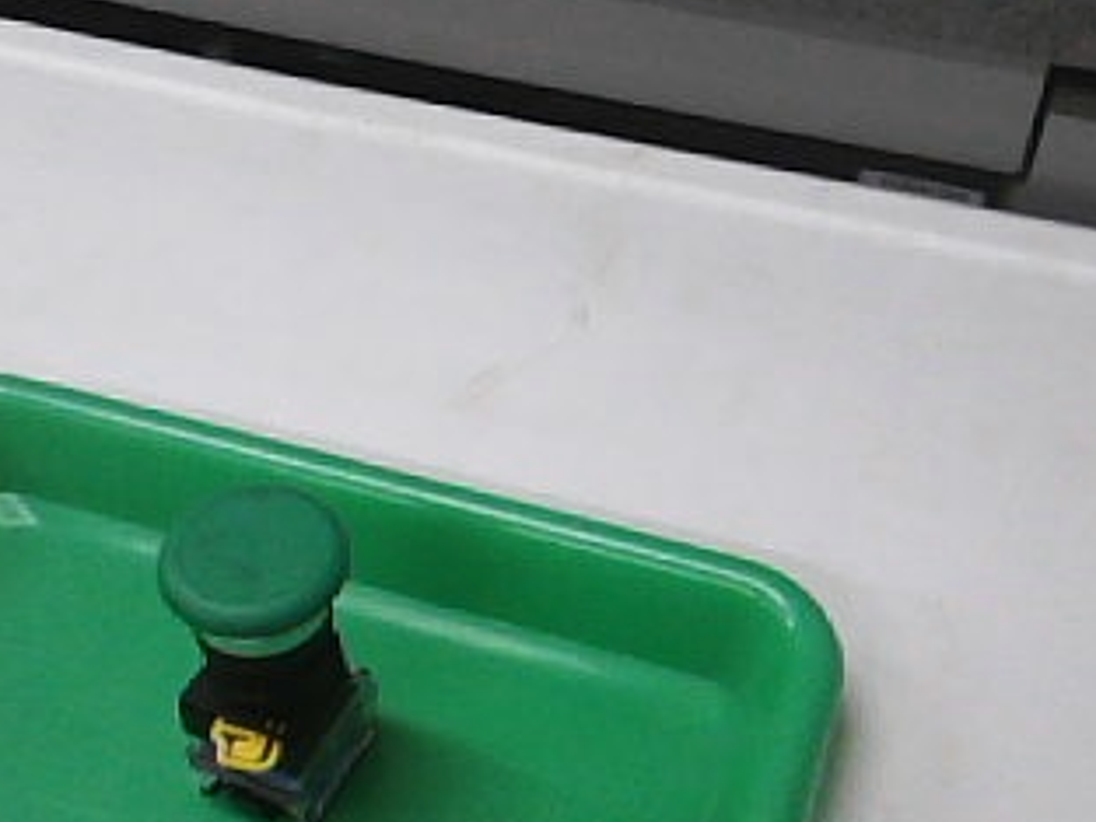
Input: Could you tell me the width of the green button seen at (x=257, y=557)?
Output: 3.7 cm.
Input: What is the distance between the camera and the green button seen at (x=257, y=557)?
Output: 34.1 cm.
